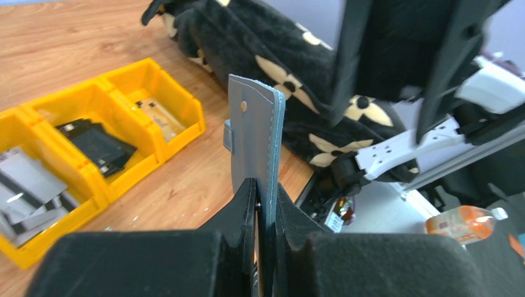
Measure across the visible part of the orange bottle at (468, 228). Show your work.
Physical span ≈ 10.5 cm
Edges: (462, 205), (472, 242)
Span in the image = √((472 − 462)² + (242 − 205)²) = 38 px
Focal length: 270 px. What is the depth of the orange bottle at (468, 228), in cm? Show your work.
Distance from the camera = focal length × physical span / span in the image = 270 × 10.5 / 38 = 74.6 cm
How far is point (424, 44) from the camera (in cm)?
19.4
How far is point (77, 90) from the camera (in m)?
0.427
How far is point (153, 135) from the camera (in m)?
0.454
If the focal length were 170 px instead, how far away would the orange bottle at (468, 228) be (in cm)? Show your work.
Distance from the camera = focal length × physical span / span in the image = 170 × 10.5 / 38 = 47.0 cm
